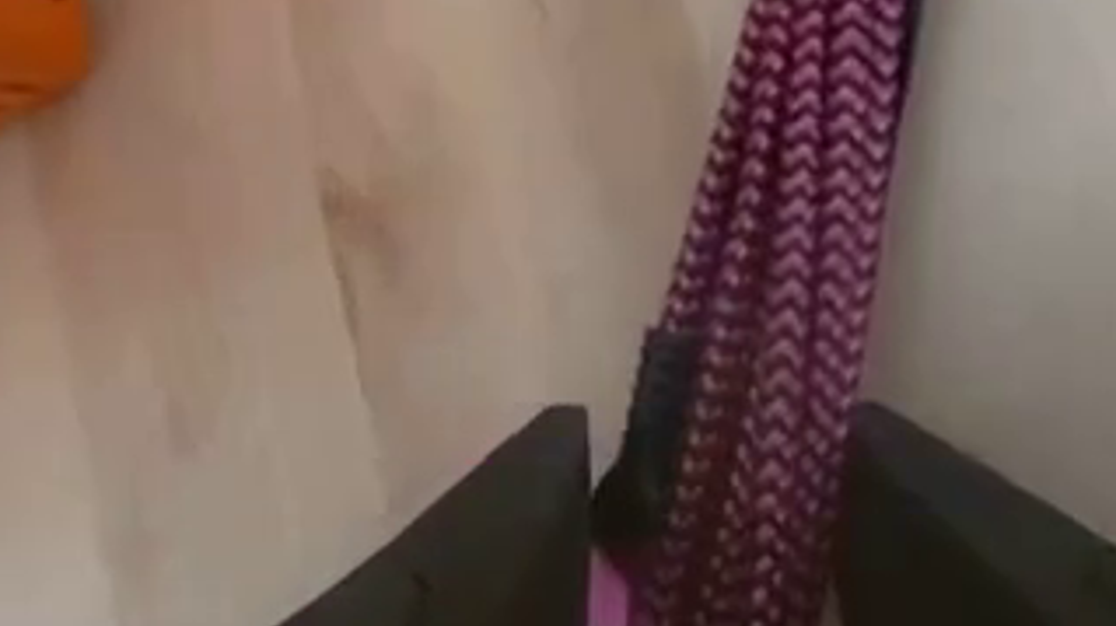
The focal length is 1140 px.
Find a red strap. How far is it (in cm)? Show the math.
Location: (771, 299)
Edges: (690, 224), (875, 261)
Span in the image = sqrt((875 - 690)**2 + (261 - 224)**2) = 189 px
Physical span ~ 1.6 cm
Distance = focal length * physical span / span in the image = 1140 * 1.6 / 189 = 9.7 cm
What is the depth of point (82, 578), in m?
0.147
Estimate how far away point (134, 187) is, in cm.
14.8
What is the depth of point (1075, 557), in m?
0.073
